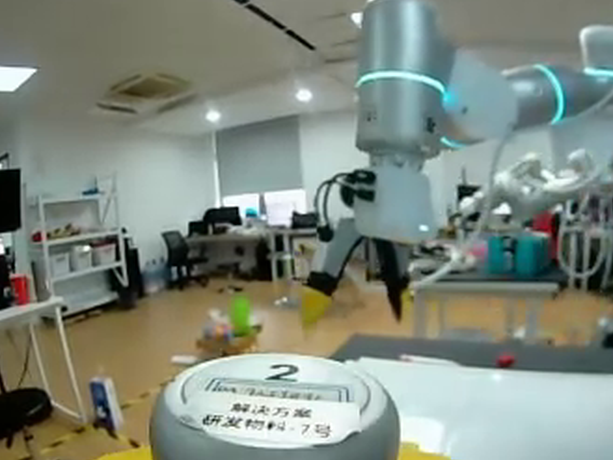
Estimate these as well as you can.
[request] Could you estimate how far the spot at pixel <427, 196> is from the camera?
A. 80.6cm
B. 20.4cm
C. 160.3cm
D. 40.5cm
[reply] D
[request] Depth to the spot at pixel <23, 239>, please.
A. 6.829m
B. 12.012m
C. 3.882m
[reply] C
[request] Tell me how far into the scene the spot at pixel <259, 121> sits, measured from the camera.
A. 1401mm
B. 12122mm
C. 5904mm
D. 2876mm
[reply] C
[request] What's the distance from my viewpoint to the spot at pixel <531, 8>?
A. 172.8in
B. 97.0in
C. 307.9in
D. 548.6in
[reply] B
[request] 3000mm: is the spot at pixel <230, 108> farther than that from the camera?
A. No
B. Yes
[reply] B
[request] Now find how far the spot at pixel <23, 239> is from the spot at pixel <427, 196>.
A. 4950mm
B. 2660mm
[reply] A
